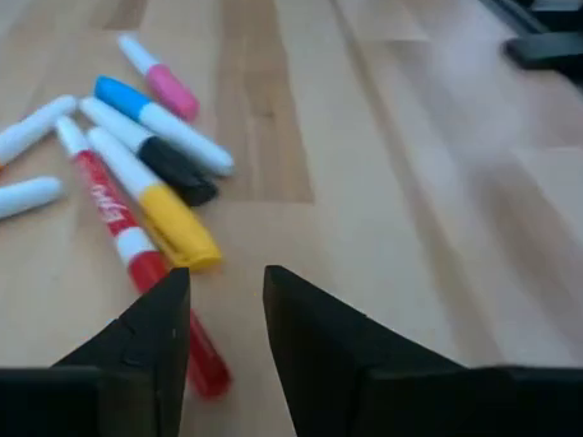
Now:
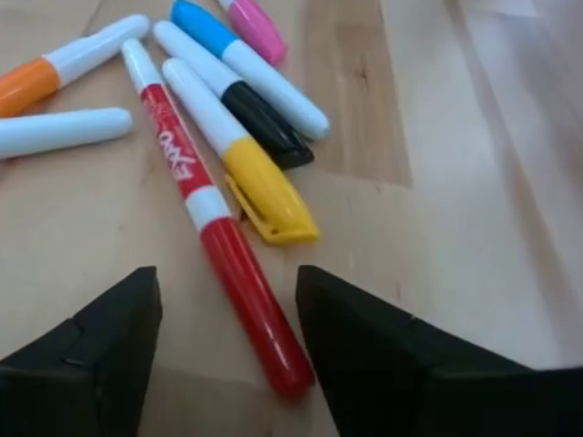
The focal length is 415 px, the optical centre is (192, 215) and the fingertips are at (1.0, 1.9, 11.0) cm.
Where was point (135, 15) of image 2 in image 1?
[63, 96]
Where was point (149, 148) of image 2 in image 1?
[79, 205]
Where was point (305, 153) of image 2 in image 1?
[209, 189]
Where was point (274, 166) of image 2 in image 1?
[183, 203]
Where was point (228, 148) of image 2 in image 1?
[143, 194]
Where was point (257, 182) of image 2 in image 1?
[167, 220]
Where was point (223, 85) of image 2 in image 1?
[138, 143]
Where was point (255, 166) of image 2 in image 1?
[166, 206]
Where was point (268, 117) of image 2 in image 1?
[177, 163]
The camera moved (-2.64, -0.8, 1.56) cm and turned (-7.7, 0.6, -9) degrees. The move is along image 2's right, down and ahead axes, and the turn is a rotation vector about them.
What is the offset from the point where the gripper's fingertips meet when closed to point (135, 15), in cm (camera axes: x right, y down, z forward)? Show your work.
Same point in image 1: (63, 96)
Lens distortion: small
Corrected for the turn = (63, 96) rotated by (7.7, -0.6, 9) degrees = (77, 12)
Shift in x = 77 - 135 = -58 px
Pixels from centre = 77 - 192 = -115 px
Depth = (focal length * move right - pixels from centre * move ahead) / shift = (415 * (-2.64) - (-115) * 1.56) / (-58) = (-1095.6 - (-179.4)) / (-58) = -916.2 / (-58) = 15.8 cm
Right of the camera = (x - centre x) * depth / focal length = (135 - 192) * 15.8 / 415 = -2.2 cm
Down from the camera = (y - centre y) * depth / focal length = (15 - 215) * 15.8 / 415 = -7.6 cm
From the fingertips = (right, down, depth) - fingertips = (-2.2, -7.6, 15.8) - (1.0, 1.9, 11.0) = (-3.2, -9.5, 4.8) cm
Between the fingers? no
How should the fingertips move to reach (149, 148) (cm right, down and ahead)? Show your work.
Same point in image 1: (79, 205)
Lens distortion: small
Corrected for the turn = (79, 205) rotated by (7.7, -0.6, 9) degrees = (80, 130)
Shift in x = 80 - 149 = -69 px
Pixels from centre = 80 - 192 = -112 px
Depth = (focal length * move right - pixels from centre * move ahead) / shift = (415 * (-2.64) - (-112) * 1.56) / (-69) = (-1095.6 - (-174.72)) / (-69) = -920.88 / (-69) = 13.3 cm
Right of the camera = (x - centre x) * depth / focal length = (149 - 192) * 13.3 / 415 = -1.4 cm
Down from the camera = (y - centre y) * depth / focal length = (148 - 215) * 13.3 / 415 = -2.1 cm
From the fingertips = (right, down, depth) - fingertips = (-1.4, -2.1, 13.3) - (1.0, 1.9, 11.0) = (-2.4, -4.0, 2.3) cm
Between the fingers? no
